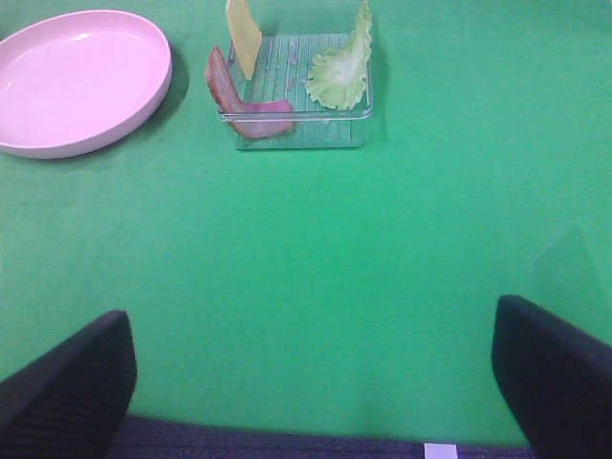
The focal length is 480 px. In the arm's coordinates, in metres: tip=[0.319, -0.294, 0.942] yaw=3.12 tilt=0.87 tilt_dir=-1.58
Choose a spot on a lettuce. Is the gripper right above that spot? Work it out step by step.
Lettuce: at (338, 72)
Going straight down, the gripper lands at: (305, 423)
Gap right in the image ~ 0.037 m
Gap up in the image ~ 0.333 m
Image right, in the arm's axes = (cos(yaw), sin(yaw)) = (cos(3.12), sin(3.12)) = (-1.000, 0.022)
Image up, in the arm's axes = (-sin(yaw), cos(yaw)) = (-0.022, -1.000)
Move = gap right * image right + gap up * image up = 0.037 * (-1.000, 0.022) + 0.333 * (-0.022, -1.000) = (-0.044, -0.332) m
New position = tip + move = (0.319, -0.294) + (-0.044, -0.332) = (0.275, -0.626) m
Distance to move = sqrt((-0.044)**2 + (-0.332)**2) = 0.335 m
Lined up (within 0.02 m)? 0.335 >= 0.02, so no
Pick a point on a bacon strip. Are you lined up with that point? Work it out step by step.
Bacon strip: at (220, 81)
Going straight down, the gripper lands at: (305, 423)
Gap right in the image ~ -0.070 m
Gap up in the image ~ 0.259 m
Image right, in the arm's axes = (cos(yaw), sin(yaw)) = (cos(3.12), sin(3.12)) = (-1.000, 0.022)
Image up, in the arm's axes = (-sin(yaw), cos(yaw)) = (-0.022, -1.000)
Move = gap right * image right + gap up * image up = -0.070 * (-1.000, 0.022) + 0.259 * (-0.022, -1.000) = (0.064, -0.261) m
New position = tip + move = (0.319, -0.294) + (0.064, -0.261) = (0.383, -0.555) m
Distance to move = sqrt(0.064**2 + (-0.261)**2) = 0.269 m
Lined up (within 0.02 m)? 0.269 >= 0.02, so no
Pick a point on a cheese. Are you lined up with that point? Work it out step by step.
Cheese: at (245, 32)
Going straight down, the gripper lands at: (305, 423)
Gap right in the image ~ -0.059 m
Gap up in the image ~ 0.367 m
Image right, in the arm's axes = (cos(yaw), sin(yaw)) = (cos(3.12), sin(3.12)) = (-1.000, 0.022)
Image up, in the arm's axes = (-sin(yaw), cos(yaw)) = (-0.022, -1.000)
Move = gap right * image right + gap up * image up = -0.059 * (-1.000, 0.022) + 0.367 * (-0.022, -1.000) = (0.051, -0.368) m
New position = tip + move = (0.319, -0.294) + (0.051, -0.368) = (0.370, -0.662) m
Distance to move = sqrt(0.051**2 + (-0.368)**2) = 0.372 m
Lined up (within 0.02 m)? 0.372 >= 0.02, so no
